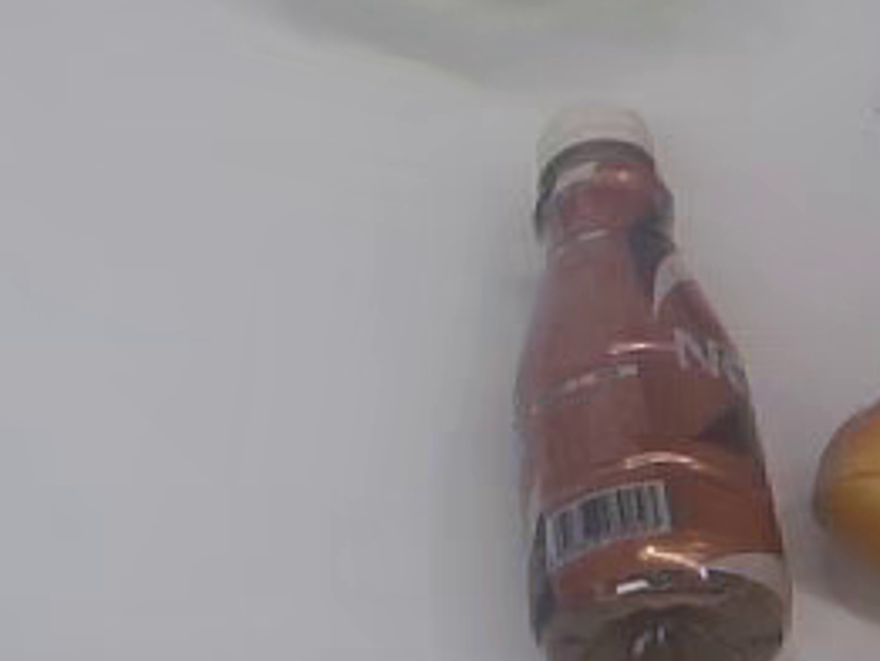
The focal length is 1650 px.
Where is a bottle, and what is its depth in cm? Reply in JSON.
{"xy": [642, 463], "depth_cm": 35.8}
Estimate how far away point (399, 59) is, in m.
0.520
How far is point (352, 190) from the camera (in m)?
0.485
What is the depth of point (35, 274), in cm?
46.5
